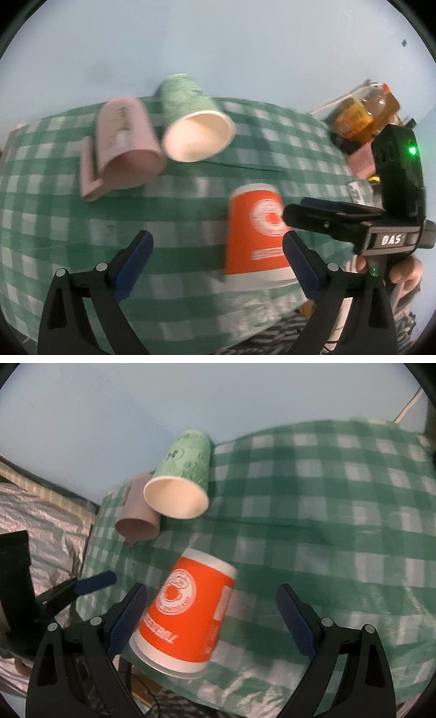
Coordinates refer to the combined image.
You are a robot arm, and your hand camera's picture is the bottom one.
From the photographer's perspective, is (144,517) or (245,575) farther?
(144,517)

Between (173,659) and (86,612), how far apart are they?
395 millimetres

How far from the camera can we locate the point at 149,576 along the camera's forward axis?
0.251 m

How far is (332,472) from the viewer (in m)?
0.166

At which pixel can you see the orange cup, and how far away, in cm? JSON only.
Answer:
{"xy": [188, 614], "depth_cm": 12.8}

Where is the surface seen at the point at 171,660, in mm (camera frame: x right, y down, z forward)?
(-36, 96, 111)

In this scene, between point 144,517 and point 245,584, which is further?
point 144,517

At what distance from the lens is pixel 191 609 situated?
13.0 centimetres

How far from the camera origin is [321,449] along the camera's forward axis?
0.593 feet

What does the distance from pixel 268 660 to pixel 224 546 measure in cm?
13.8

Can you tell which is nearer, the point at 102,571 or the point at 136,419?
the point at 136,419

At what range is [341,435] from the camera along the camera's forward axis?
16.9 centimetres

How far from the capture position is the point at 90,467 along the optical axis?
1.150 ft

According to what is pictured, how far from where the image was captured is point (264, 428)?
0.765 feet

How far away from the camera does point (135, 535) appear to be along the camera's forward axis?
27.5 centimetres

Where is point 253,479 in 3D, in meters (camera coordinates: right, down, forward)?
(0.049, -0.081, 0.218)

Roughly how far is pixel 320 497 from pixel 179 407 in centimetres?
24.0

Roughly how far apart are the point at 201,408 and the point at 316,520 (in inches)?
9.02
